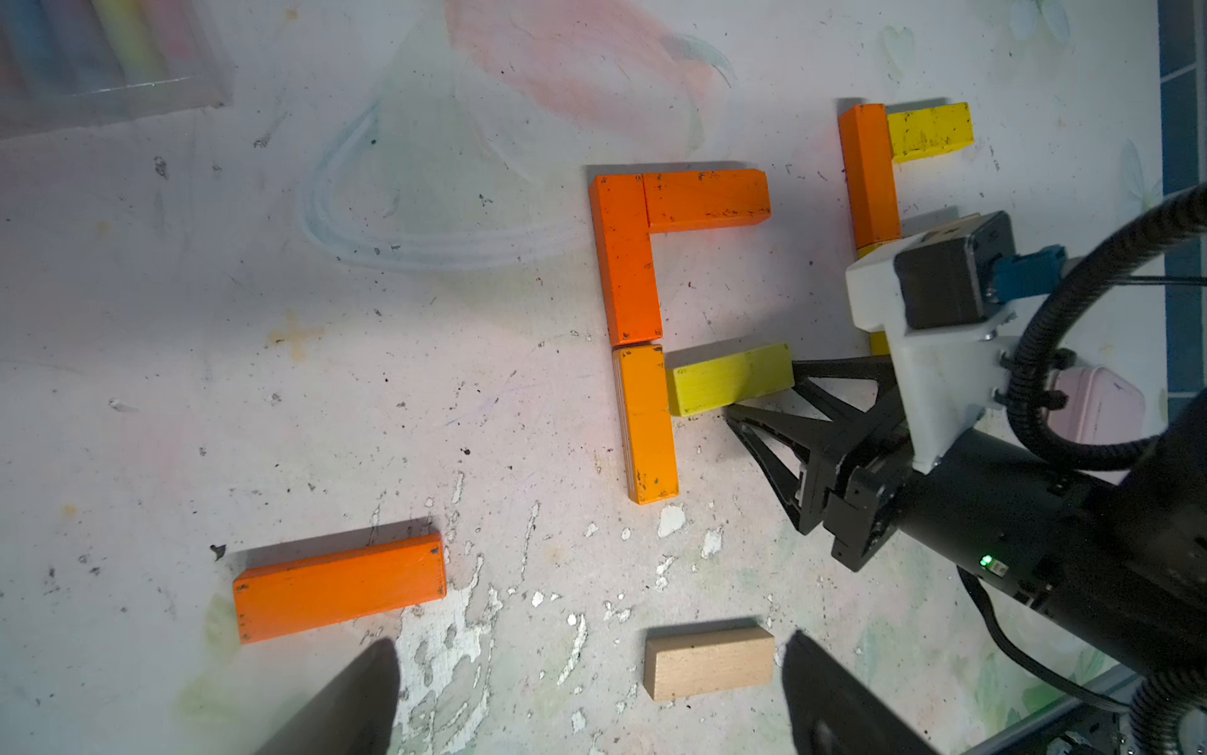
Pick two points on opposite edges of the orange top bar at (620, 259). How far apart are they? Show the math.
Actual size ≈ 3.1 cm
Opposite edges: (599, 262), (652, 255)
Size in the image = sqrt((652 - 599)^2 + (262 - 255)^2) = 53 px
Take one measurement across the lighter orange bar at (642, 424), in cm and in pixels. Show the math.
Actual size ≈ 3.0 cm
Opposite edges: (622, 427), (670, 421)
Size in the image = sqrt((670 - 622)^2 + (427 - 421)^2) = 48 px
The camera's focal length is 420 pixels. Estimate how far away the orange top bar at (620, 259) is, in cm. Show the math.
Distance from the camera = focal length * actual size / size in the image = 420 * 3.1 / 53 = 24.6 cm
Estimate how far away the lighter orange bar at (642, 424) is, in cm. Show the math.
Distance from the camera = focal length * actual size / size in the image = 420 * 3.0 / 48 = 26.2 cm
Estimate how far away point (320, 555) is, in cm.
21.0
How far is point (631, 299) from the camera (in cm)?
24.4
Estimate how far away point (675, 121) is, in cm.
26.4
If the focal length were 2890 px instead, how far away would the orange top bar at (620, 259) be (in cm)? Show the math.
Distance from the camera = focal length * actual size / size in the image = 2890 * 3.1 / 53 = 169.0 cm
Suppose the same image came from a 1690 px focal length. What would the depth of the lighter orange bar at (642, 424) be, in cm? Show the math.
Distance from the camera = focal length * actual size / size in the image = 1690 * 3.0 / 48 = 105.6 cm
